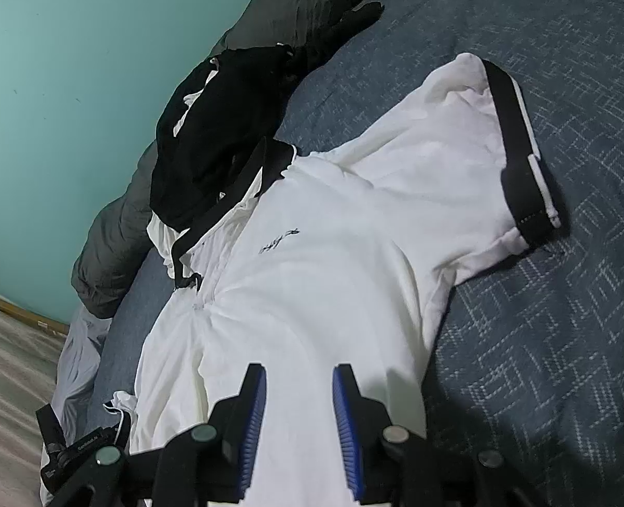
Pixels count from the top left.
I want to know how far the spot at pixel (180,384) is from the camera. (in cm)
29 cm
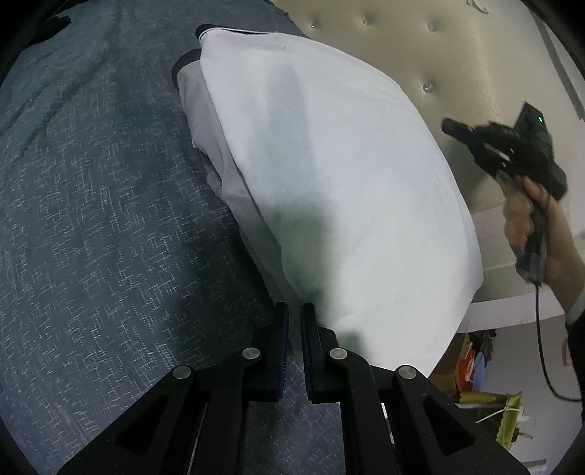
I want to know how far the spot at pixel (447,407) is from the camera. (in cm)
4 cm
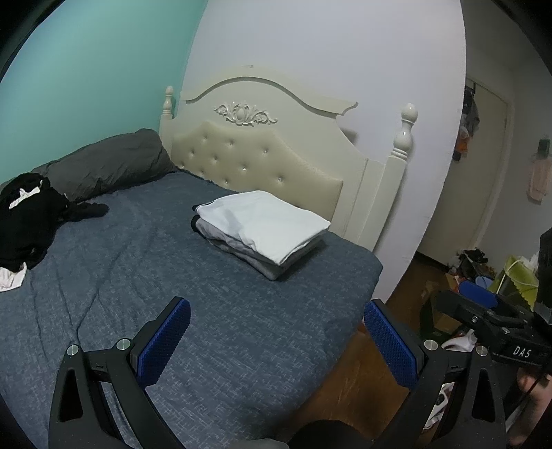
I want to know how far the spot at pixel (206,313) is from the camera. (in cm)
43 cm
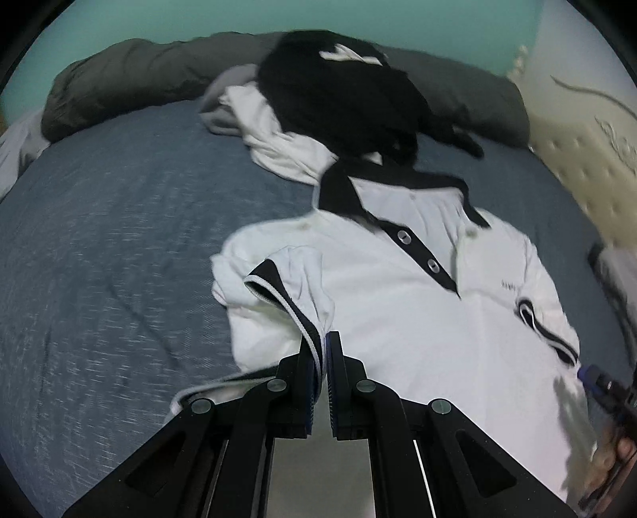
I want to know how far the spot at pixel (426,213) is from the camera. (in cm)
29 cm
